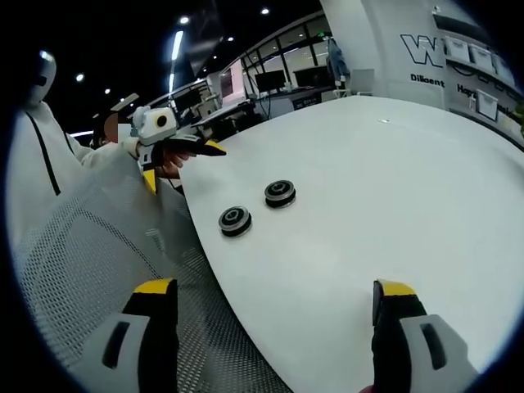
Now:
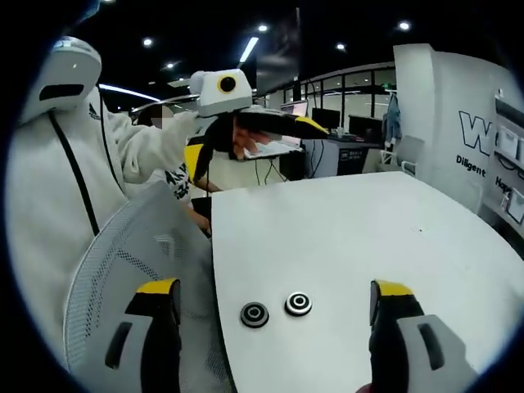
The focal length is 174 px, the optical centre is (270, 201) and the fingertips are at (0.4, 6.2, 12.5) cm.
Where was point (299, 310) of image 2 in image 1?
[280, 196]
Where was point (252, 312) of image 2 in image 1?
[230, 215]
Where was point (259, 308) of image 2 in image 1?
[237, 209]
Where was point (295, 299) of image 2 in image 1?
[273, 187]
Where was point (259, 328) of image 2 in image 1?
[242, 233]
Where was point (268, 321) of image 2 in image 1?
[250, 221]
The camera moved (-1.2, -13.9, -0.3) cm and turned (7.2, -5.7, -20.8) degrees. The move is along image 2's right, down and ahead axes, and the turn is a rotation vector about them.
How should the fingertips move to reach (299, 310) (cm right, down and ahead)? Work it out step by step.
Match in image 1: (280, 196)
Lens distortion: too large to triangulate
Depth by eye ≈ 22.9 cm
Right of the camera ≈ 4.5 cm
Down from the camera ≈ 16.9 cm
Offset = (right, down, depth) - fingertips = (4.5, 16.9, 22.9) - (0.4, 6.2, 12.5) = (4.1, 10.7, 10.4) cm
Between the fingers? no
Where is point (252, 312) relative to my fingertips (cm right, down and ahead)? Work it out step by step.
Match in image 1: (230, 215)
Lens distortion: too large to triangulate
Depth by eye ≈ 22.7 cm
Right of the camera ≈ -2.7 cm
Down from the camera ≈ 17.0 cm
Offset = (right, down, depth) - fingertips = (-2.7, 17.0, 22.7) - (0.4, 6.2, 12.5) = (-3.1, 10.8, 10.2) cm
Between the fingers? no
